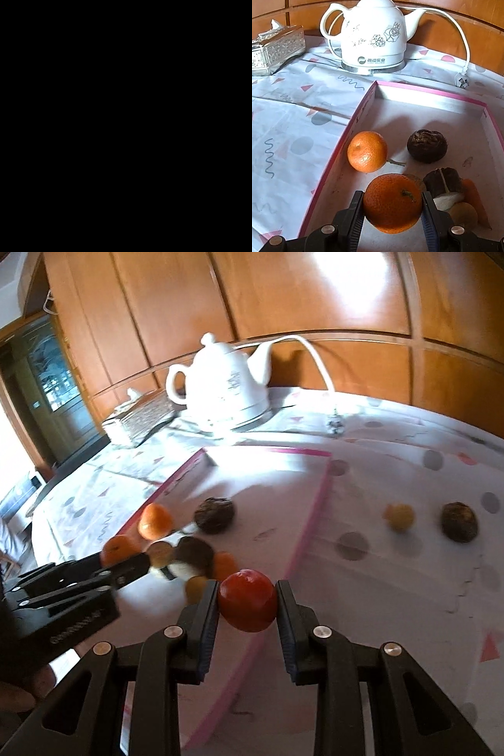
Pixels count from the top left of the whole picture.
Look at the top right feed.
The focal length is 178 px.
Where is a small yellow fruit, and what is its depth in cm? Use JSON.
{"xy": [464, 215], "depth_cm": 13.6}
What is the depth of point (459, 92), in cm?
30.3
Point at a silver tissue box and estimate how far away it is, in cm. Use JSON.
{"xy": [273, 47], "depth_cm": 31.7}
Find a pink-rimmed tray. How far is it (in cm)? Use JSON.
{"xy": [335, 149], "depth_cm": 16.1}
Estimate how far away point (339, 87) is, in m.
0.294
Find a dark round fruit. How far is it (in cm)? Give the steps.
Location: (427, 145)
Edges: (406, 143), (447, 149)
Size in the image = sqrt((447 - 406)^2 + (149 - 143)^2) = 41 px
Actual size: about 4.5 cm
Depth = focal length * actual size / size in the image = 178 * 4.5 / 41 = 19.5 cm
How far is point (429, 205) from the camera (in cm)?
9.9
